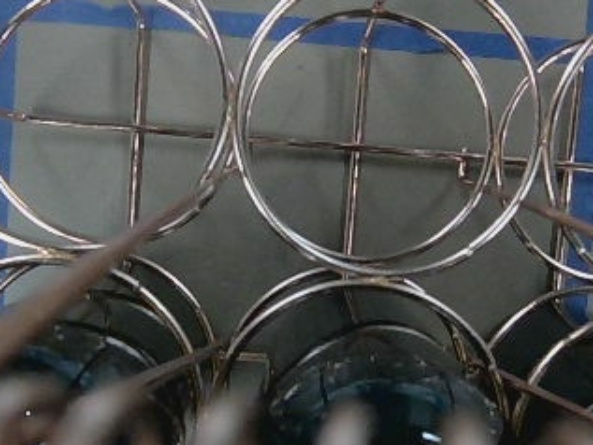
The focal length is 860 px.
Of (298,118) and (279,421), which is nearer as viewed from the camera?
(279,421)

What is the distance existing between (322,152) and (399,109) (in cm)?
3.6

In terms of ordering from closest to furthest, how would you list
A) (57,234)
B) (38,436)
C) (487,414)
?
(38,436) < (487,414) < (57,234)

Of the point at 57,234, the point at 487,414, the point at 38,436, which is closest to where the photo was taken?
the point at 38,436

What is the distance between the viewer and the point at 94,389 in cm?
19.4

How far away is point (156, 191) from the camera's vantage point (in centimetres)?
35.2

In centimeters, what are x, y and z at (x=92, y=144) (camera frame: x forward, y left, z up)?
(35.2, 8.1, 3.1)

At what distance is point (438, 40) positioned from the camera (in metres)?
0.350

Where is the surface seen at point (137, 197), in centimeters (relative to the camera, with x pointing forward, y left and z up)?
(35.1, 6.3, 1.0)

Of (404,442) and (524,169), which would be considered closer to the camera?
(404,442)

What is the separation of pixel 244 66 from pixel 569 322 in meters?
0.166

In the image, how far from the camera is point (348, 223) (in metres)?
0.351

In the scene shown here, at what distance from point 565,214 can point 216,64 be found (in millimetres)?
154

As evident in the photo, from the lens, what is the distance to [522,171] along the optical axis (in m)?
0.350

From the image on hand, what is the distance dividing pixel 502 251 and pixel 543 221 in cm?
2.1

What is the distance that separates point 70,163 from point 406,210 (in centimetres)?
13.6

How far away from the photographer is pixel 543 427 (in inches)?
10.19

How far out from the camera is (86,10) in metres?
0.351

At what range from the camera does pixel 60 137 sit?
0.352 metres

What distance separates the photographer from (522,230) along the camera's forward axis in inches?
13.78

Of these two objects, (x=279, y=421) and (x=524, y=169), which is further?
(x=524, y=169)

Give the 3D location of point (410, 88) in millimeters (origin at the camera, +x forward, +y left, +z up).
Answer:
(352, -46, 54)

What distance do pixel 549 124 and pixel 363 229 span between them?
0.086 m
